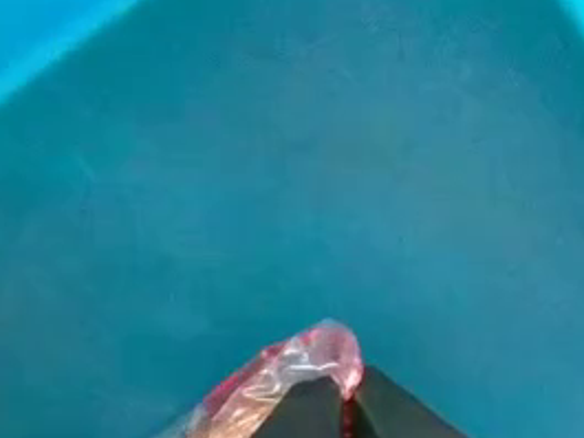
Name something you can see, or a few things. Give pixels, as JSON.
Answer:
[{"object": "red-and-clear food packet", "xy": [245, 410]}]

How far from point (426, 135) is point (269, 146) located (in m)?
0.03

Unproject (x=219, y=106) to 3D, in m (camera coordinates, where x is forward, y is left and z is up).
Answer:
(0.141, 0.014, 0.022)

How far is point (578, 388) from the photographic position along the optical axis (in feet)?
0.45

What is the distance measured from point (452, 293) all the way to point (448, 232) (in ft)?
0.04

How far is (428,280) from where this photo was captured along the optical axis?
0.14 metres

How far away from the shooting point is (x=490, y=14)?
14.1 cm

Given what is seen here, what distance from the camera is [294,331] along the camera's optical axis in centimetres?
13.9

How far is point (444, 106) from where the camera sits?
0.14 meters

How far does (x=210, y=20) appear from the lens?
142 millimetres

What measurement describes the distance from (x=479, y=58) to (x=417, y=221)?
33 mm

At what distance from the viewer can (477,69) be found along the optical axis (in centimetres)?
14.1

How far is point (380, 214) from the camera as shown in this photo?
5.53 inches

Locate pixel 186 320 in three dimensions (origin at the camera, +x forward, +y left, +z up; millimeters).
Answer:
(139, 21, -20)

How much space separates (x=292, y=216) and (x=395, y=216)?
0.02 metres
